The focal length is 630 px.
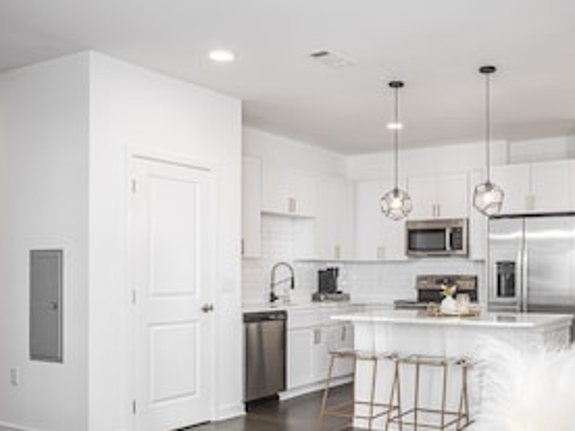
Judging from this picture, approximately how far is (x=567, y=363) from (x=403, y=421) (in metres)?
3.83

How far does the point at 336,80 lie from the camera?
493cm

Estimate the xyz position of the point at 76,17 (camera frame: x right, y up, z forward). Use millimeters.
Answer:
(-1180, 1131, 4006)

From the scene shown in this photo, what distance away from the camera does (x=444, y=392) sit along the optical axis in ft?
14.5

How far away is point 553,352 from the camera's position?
1.09m

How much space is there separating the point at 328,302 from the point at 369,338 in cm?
193

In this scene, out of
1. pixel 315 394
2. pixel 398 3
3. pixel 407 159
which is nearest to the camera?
pixel 398 3

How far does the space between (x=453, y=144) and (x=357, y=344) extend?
3.11 metres

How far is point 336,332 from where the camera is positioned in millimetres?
6784

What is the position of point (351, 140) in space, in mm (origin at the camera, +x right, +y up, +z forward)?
(753, 827, 7093)

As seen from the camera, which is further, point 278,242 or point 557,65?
point 278,242

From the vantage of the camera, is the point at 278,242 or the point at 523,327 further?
the point at 278,242

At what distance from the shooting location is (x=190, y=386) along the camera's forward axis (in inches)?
200

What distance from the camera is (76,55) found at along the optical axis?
15.3 feet

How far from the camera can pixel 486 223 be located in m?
6.51

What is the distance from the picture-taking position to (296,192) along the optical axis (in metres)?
6.86

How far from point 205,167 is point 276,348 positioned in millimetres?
1808

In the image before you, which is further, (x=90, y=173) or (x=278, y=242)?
(x=278, y=242)

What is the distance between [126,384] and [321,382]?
2507 millimetres

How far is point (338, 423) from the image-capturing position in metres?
4.98

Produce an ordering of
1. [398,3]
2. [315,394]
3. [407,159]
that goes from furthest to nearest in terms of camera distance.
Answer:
[407,159] > [315,394] > [398,3]

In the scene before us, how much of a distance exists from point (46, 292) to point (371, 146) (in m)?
4.02

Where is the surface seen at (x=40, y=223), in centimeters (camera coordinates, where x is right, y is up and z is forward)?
(-169, -8, 481)
